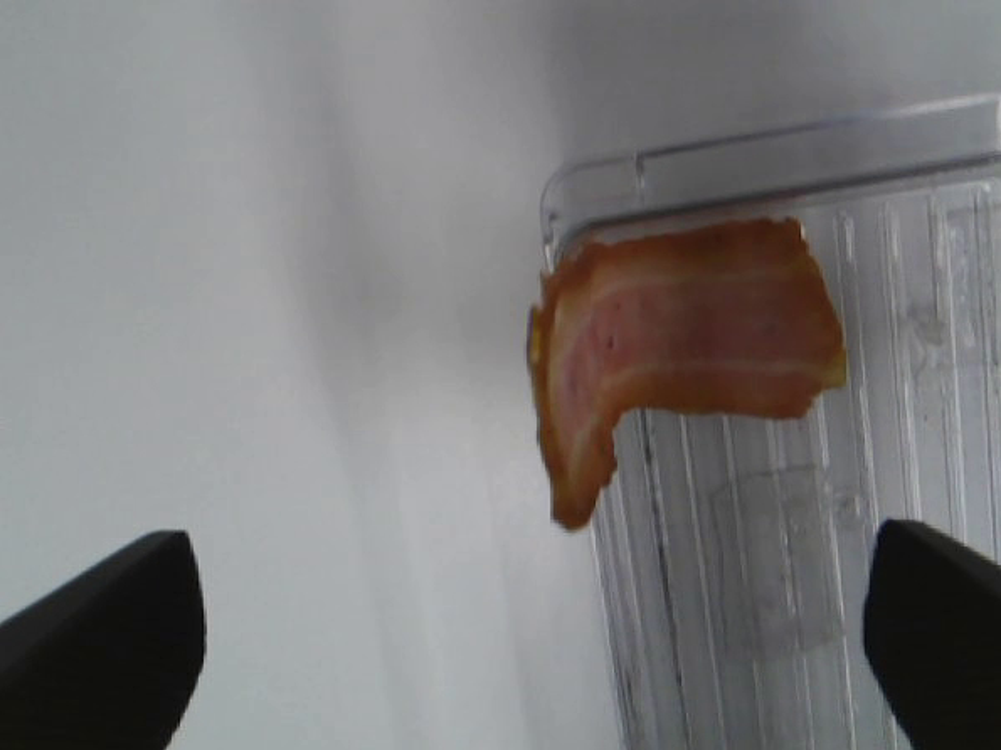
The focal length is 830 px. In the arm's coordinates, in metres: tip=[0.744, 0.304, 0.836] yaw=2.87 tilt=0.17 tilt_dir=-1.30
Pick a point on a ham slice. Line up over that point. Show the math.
Ham slice: at (710, 318)
Going straight down, the gripper lands at: (561, 402)
Offset right in the picture ≈ 0.038 m
Offset up in the picture ≈ 0.024 m
Picture right, in the arm's axes = (cos(yaw), sin(yaw)) = (cos(2.87), sin(2.87)) = (-0.963, 0.268)
Picture up, in the arm's axes = (-sin(yaw), cos(yaw)) = (-0.268, -0.963)
Move = offset right × picture right + offset up × picture up = 0.038 × (-0.963, 0.268) + 0.024 × (-0.268, -0.963) = (-0.043, -0.013) m
New position = tip + move = (0.744, 0.304) + (-0.043, -0.013) = (0.701, 0.291) m
Distance to move = √((-0.043)² + (-0.013)²) = 0.045 m
Lined up before moving (within 0.02 m)? 0.045 ≥ 0.02, so no
